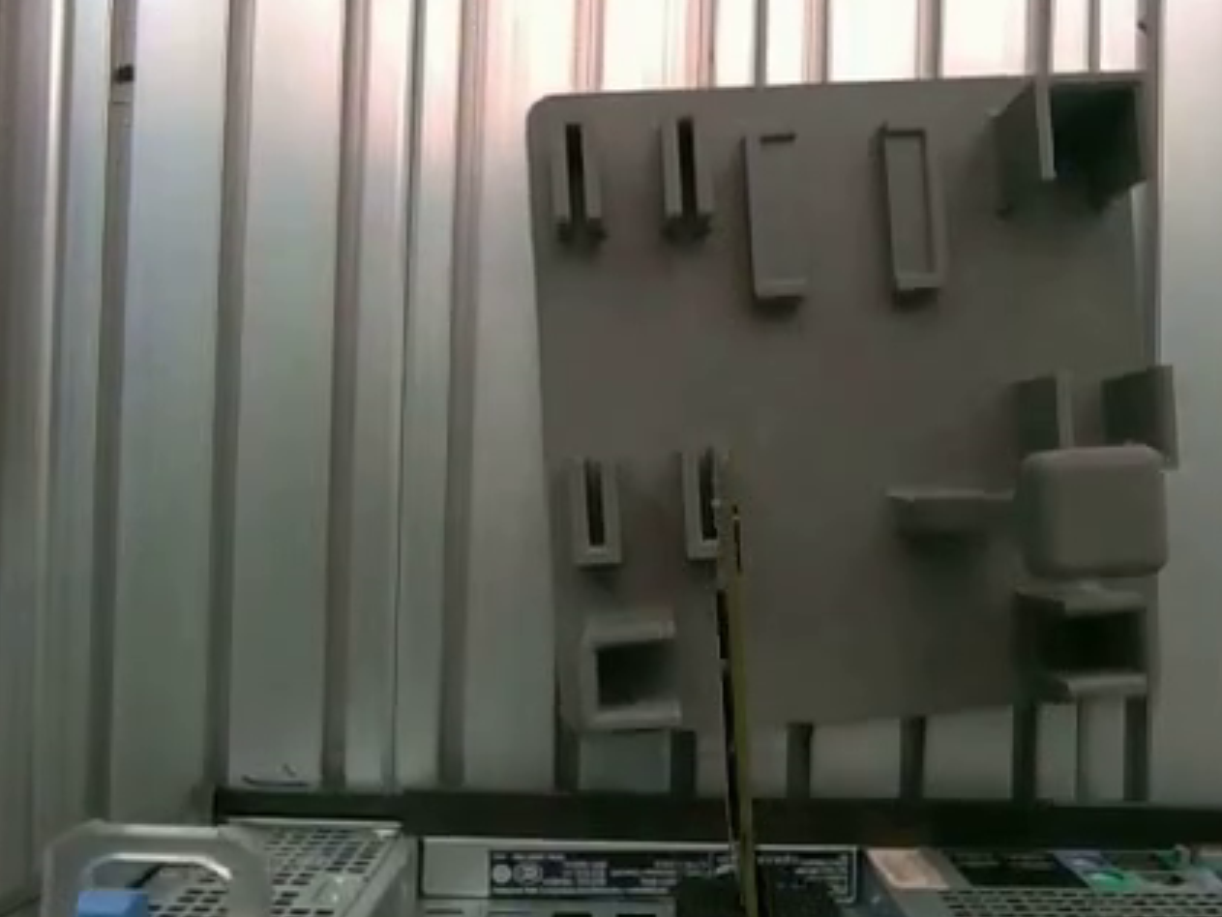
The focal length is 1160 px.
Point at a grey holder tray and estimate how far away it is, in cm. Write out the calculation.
Pixel: (860, 297)
Edge pixels: (841, 88), (875, 714)
Apparent span = √((875 − 841)² + (714 − 88)²) = 627 px
Real span ≈ 21.5 cm
Distance = focal length × real span / apparent span = 1160 × 21.5 / 627 = 39.8 cm
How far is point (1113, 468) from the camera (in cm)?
25.6
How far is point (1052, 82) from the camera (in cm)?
36.0
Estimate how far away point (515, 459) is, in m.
0.39
